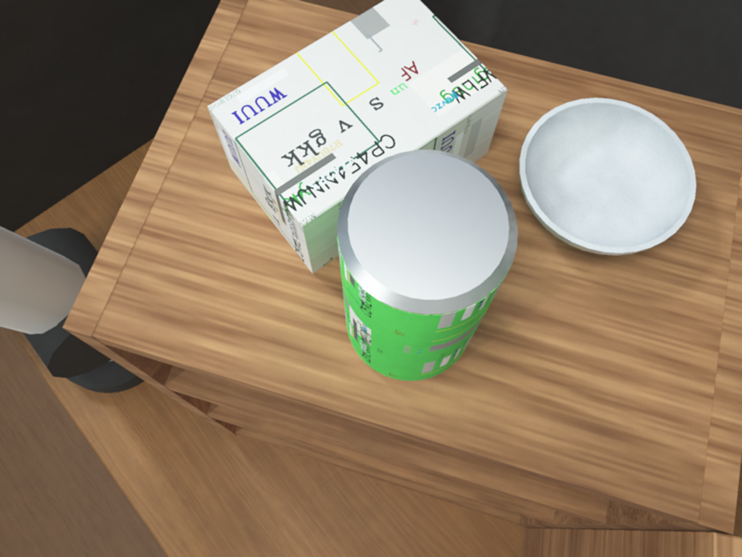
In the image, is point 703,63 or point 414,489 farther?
point 414,489

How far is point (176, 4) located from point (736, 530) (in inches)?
38.34

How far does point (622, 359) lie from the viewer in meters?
0.345

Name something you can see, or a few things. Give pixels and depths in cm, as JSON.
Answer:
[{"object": "box", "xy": [353, 116], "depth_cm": 32.3}]

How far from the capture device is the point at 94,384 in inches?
28.45

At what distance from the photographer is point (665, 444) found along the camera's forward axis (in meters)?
0.330

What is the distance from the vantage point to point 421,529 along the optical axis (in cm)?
70.5

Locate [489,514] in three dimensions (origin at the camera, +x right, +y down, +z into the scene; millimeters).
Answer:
(125, 250, 699)

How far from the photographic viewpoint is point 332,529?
70.4 centimetres

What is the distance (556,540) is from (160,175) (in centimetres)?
44.7

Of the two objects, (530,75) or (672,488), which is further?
(530,75)

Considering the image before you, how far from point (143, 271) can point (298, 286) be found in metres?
0.086

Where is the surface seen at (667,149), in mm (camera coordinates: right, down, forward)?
(165, -72, 367)

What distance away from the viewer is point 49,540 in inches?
62.04

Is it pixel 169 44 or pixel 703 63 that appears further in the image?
pixel 169 44

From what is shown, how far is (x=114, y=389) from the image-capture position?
2.421 ft

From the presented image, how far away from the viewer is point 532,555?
648 mm
